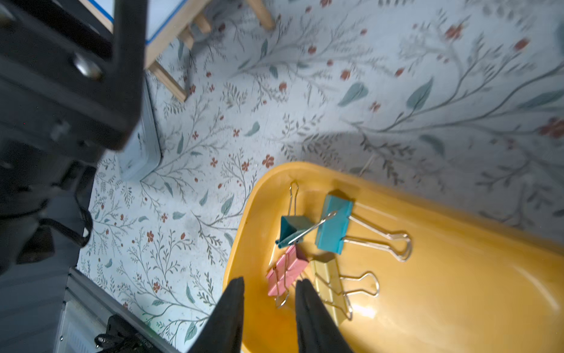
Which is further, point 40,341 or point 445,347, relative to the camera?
point 40,341

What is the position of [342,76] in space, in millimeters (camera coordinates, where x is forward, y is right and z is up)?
(233, 67, 106)

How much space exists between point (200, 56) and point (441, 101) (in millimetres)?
344

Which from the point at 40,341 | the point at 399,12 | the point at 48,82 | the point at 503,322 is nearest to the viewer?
the point at 48,82

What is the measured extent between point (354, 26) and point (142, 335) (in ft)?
1.681

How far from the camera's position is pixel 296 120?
0.823 ft

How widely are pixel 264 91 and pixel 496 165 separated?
0.243 metres

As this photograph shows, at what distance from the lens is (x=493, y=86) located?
17.9 cm

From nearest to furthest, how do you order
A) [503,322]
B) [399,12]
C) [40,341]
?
[503,322] < [399,12] < [40,341]

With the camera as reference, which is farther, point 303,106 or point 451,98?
point 303,106

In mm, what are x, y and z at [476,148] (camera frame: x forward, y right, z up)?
(180, 162, 22)

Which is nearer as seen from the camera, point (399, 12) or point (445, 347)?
point (445, 347)

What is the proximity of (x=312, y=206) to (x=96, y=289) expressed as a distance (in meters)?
0.481

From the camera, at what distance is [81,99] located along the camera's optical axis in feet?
0.208

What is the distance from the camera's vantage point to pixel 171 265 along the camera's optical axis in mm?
313

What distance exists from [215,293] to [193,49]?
0.370m

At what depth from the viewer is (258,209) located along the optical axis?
201 millimetres

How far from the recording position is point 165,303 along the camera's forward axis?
309mm

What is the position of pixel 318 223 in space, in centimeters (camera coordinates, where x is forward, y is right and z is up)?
(20.8, 3.6, -4.4)

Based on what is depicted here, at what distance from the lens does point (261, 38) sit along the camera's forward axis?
28.8 centimetres

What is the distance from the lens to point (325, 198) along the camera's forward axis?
0.700ft

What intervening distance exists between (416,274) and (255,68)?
287 mm

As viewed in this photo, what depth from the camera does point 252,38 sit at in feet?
0.966
